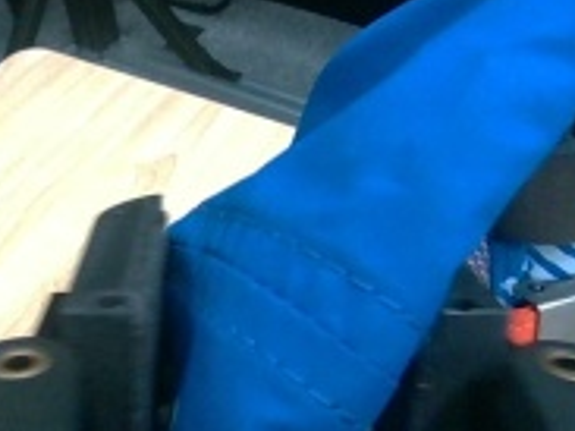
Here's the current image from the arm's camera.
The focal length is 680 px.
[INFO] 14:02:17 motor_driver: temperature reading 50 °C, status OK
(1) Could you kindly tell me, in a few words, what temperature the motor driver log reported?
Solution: 50 °C
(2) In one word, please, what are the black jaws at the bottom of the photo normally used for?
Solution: Gripping
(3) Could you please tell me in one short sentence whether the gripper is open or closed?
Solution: The gripper is open, with its jaws well apart.
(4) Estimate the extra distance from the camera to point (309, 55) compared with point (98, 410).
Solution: Approximately 146.2 cm
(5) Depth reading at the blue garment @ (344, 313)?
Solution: Approximately 7.7 cm
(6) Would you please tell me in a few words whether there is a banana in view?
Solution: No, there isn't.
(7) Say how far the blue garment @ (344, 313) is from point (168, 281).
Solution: Approximately 2.2 cm
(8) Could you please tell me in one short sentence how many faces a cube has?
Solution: A cube has six faces.
